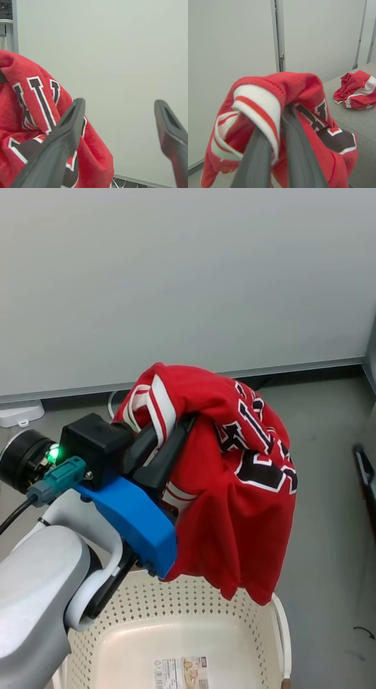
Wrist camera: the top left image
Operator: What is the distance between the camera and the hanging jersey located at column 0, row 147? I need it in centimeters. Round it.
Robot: About 15 centimeters.
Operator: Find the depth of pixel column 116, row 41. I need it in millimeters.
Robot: About 684 millimeters.
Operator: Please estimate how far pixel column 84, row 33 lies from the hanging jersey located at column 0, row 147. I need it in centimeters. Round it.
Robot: About 65 centimeters.
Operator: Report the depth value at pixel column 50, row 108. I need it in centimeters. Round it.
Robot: About 16 centimeters.
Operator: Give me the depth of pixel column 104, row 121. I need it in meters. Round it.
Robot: About 0.78 meters.
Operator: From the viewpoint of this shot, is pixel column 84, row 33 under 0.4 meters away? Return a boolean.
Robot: False
